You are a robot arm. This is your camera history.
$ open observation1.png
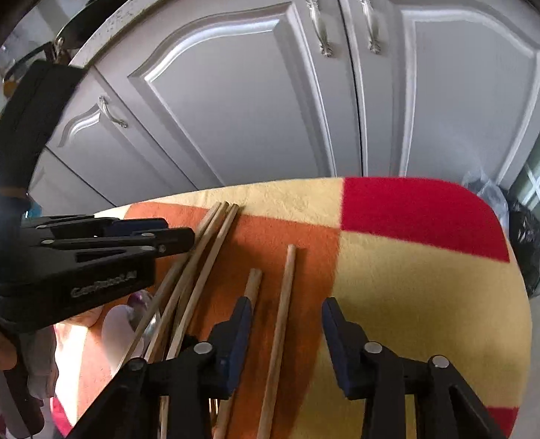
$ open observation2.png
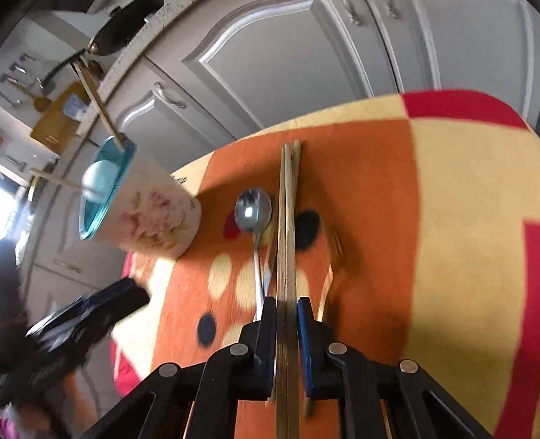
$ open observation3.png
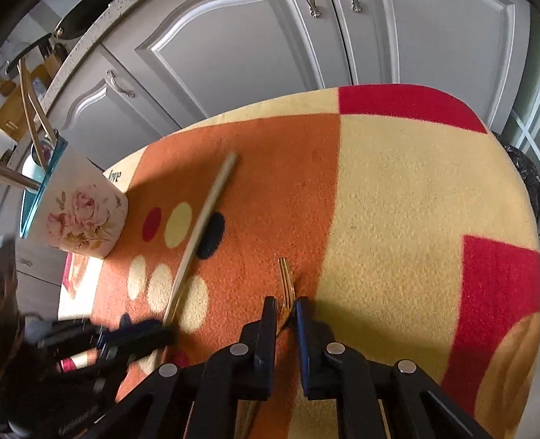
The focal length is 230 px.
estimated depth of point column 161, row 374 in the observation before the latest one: 2 inches.
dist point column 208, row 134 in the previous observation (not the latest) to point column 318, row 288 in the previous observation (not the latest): 23 inches.
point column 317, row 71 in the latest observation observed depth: 15 inches.
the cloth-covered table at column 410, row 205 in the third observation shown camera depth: 5 inches.
